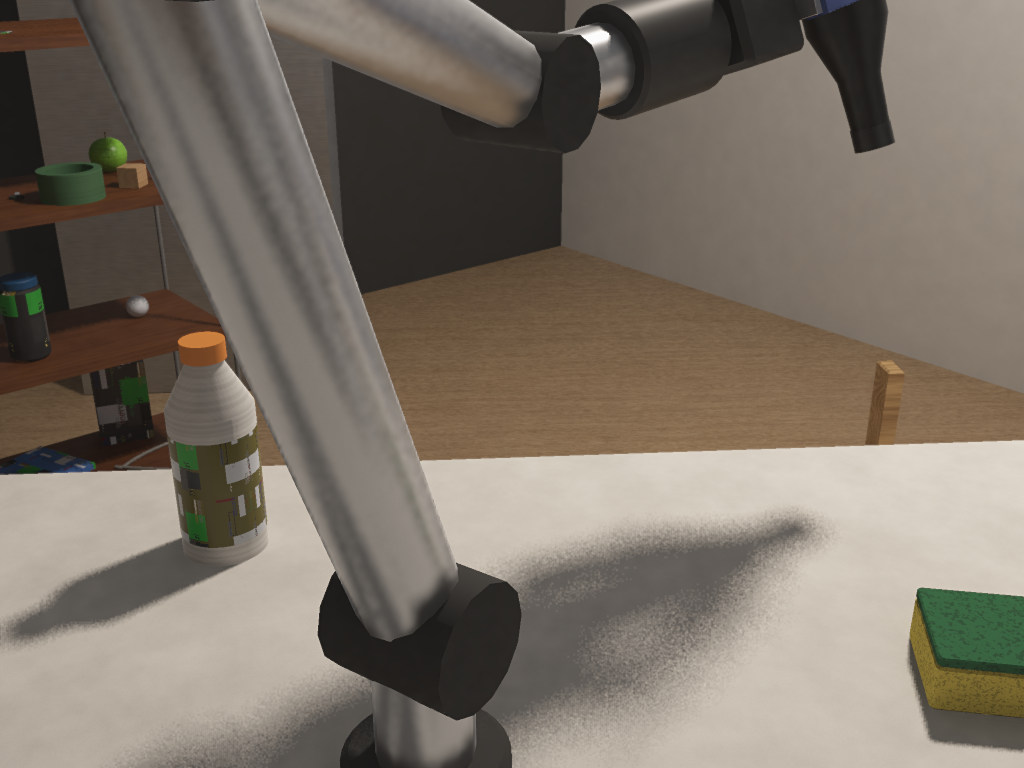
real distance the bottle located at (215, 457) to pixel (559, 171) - 360.3 centimeters
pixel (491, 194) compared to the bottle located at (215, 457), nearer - The bottle located at (215, 457)
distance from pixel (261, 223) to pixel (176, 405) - 40.5 centimeters
